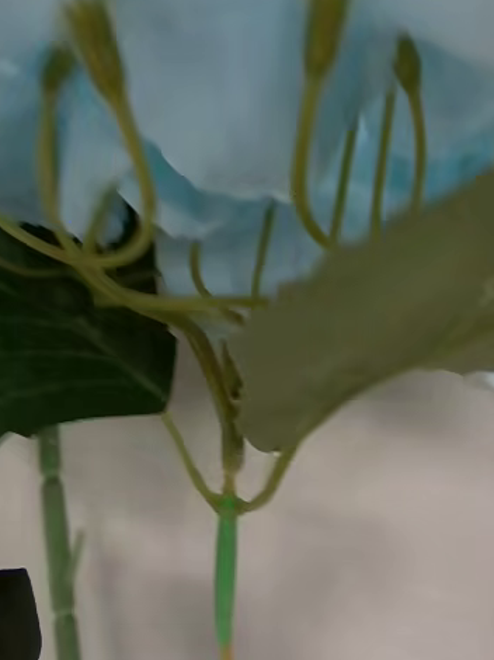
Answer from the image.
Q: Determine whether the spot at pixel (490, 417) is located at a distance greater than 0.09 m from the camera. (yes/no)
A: yes
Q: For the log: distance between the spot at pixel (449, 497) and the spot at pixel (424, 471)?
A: My estimate is 0.009 m.
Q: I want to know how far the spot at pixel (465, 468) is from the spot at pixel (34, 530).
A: Close to 0.115 m.
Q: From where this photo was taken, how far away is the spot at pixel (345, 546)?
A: That's 0.142 m.
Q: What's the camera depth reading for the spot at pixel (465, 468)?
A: Somewhere near 0.136 m.
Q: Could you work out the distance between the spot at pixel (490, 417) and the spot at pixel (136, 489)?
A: ~0.092 m
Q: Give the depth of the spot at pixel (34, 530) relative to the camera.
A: It's about 0.154 m away.
